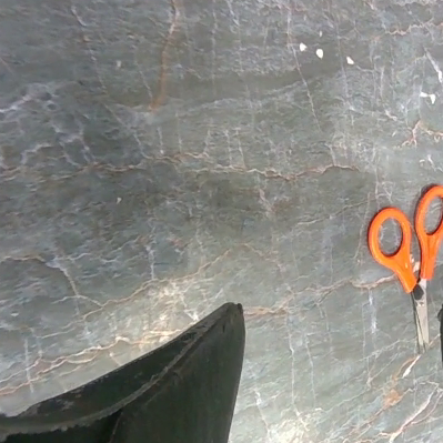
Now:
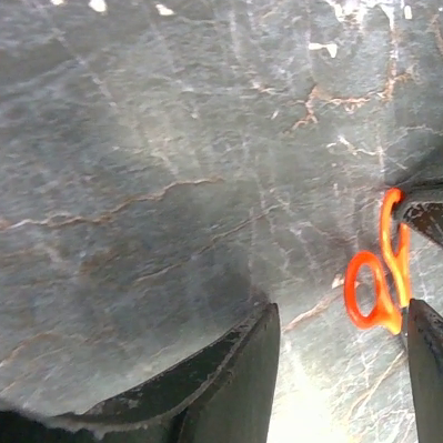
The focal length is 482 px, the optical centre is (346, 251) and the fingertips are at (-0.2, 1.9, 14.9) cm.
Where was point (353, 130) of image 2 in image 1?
[437, 153]
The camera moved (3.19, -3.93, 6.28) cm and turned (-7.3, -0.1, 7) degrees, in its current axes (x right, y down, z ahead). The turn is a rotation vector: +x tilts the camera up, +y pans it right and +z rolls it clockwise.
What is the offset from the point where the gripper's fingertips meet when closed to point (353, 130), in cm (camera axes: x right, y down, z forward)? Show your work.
In image 1: (437, 153)
Lens distortion: small
Without the rotation = (437, 153) rotated by (7.3, 0.1, -7) degrees = (424, 76)
Disparity in x = 424 - 353 = 71 px
Pixels from centre = 424 - 346 = 78 px
Depth = (focal length * move right - pixels from centre * move ahead) / disparity = (482 * 3.19 - 78 * 6.28) / 71 = (1537.58 - 489.84) / 71 = 1047.74 / 71 = 14.8 cm
Right of the camera = (x - centre x) * depth / focal length = (353 - 346) * 14.8 / 482 = 0.2 cm
Down from the camera = (y - centre y) * depth / focal length = (130 - 251) * 14.8 / 482 = -3.7 cm
Offset = (right, down, depth) - fingertips = (0.2, -3.7, 14.8) - (-0.2, 1.9, 14.9) = (0.4, -5.6, -0.1) cm
Would the fingertips close on that exact spot? no
